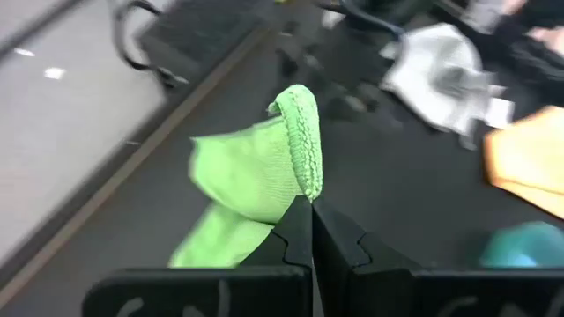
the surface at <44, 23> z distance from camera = 52.0 inches.
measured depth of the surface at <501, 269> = 1.4 inches.
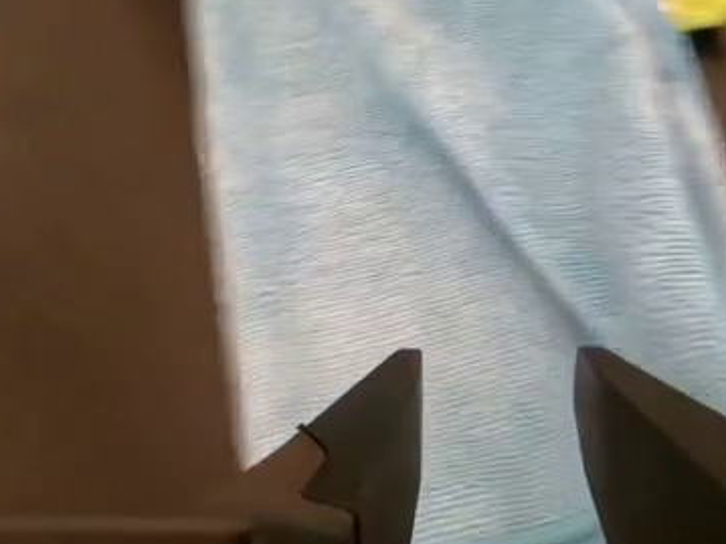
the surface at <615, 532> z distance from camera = 3.3 inches.
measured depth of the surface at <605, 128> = 8.7 inches.
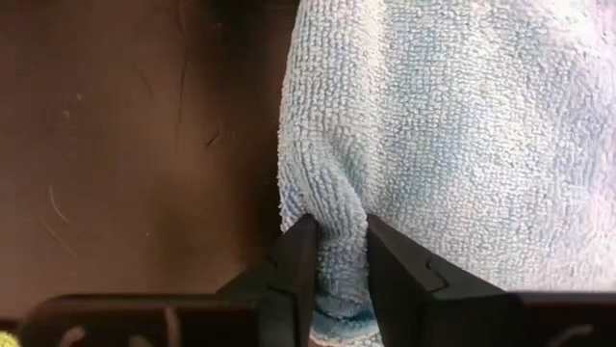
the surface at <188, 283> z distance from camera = 4.0 inches.
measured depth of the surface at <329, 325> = 3.7 inches.
